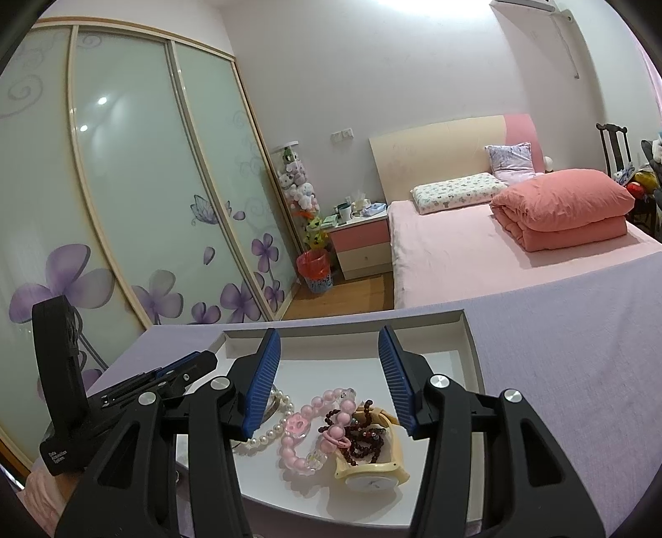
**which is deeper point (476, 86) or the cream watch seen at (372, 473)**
point (476, 86)

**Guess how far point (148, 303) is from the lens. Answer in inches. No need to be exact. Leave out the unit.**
35

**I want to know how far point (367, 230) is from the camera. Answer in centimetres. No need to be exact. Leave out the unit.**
186

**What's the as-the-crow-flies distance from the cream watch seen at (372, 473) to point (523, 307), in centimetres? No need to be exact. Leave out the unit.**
25

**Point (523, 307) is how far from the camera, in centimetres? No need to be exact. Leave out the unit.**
24

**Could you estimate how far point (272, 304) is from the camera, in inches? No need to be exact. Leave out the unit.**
71

